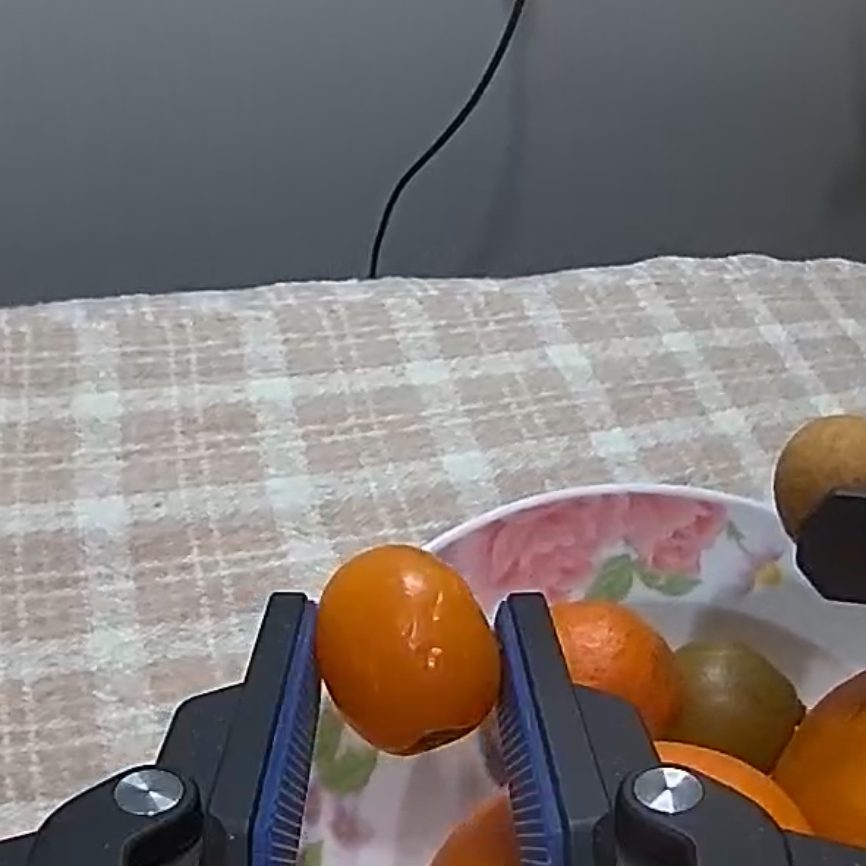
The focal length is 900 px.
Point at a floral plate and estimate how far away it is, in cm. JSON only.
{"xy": [698, 563], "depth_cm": 20.2}
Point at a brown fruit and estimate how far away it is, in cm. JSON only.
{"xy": [844, 450], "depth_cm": 13.9}
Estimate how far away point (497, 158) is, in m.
0.47
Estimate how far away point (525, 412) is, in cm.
26.5
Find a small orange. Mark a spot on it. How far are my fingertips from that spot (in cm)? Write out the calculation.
Where the fingertips would meet: pixel (406, 623), depth: about 13.1 cm
Small orange: pixel (405, 648), depth: about 10.6 cm
Ahead = object depth - fingertip depth = 10.6 - 13.1 = -2.5 cm
Right of the fingertips: about 0.0 cm
Down from the fingertips: about -0.3 cm
Straight-line distance = sqrt(ahead^2 + right^2 + down^2) = sqrt((-2.5)^2 + 0.0^2 + (-0.3)^2) = 2.5 cm
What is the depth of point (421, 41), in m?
0.41
